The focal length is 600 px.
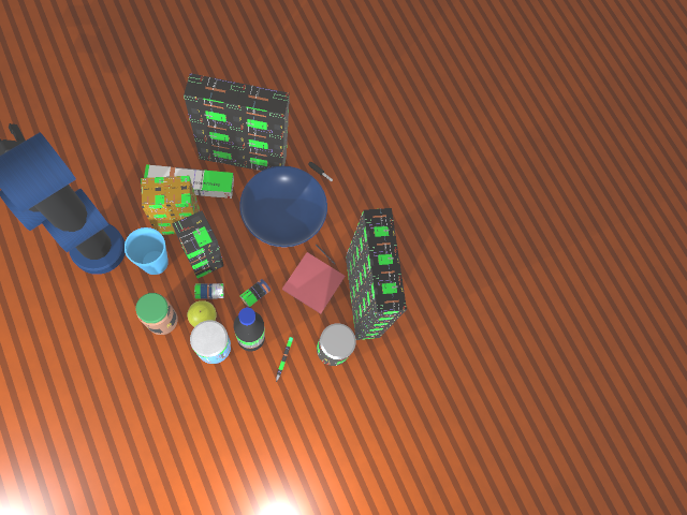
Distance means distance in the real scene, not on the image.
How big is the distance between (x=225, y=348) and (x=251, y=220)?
0.314m

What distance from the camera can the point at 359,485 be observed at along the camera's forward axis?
4.129ft

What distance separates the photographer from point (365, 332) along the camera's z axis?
126.1 cm

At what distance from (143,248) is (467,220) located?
75.7 centimetres

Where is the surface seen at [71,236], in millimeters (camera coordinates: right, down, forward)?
(-512, -39, 1137)

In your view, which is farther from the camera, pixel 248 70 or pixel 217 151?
pixel 248 70

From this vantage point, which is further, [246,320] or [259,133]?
[259,133]

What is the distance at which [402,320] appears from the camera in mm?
1376

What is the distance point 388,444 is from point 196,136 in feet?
2.584

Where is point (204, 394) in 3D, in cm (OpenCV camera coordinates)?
(-29.4, 29.0, 127.9)

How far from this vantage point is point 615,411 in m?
1.368

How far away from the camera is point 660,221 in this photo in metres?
1.530

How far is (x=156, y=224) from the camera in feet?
4.295

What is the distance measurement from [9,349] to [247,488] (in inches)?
22.68

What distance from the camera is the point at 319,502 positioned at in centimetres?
124.0

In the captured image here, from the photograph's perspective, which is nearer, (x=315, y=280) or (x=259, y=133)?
(x=259, y=133)

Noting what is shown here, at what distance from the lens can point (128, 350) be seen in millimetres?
1289
